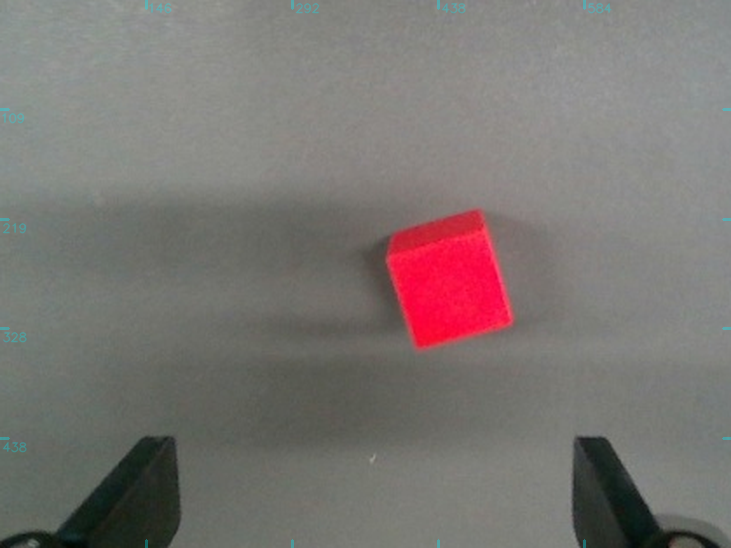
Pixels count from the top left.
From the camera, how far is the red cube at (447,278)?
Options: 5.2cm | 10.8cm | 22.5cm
22.5cm
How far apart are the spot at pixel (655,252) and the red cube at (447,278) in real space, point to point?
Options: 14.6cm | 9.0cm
9.0cm
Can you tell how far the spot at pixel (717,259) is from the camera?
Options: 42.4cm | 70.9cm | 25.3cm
25.3cm
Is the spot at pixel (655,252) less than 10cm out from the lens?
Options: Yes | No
No
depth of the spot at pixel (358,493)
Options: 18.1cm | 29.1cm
29.1cm
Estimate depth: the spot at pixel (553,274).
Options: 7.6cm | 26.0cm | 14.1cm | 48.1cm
26.0cm
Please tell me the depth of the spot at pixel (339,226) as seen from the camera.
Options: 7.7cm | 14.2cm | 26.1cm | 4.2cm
26.1cm
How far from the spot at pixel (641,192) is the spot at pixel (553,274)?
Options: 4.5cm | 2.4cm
4.5cm
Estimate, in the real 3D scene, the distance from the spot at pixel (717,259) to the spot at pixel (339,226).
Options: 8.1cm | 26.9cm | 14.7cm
14.7cm
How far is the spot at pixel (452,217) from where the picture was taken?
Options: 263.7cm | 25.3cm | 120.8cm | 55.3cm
25.3cm
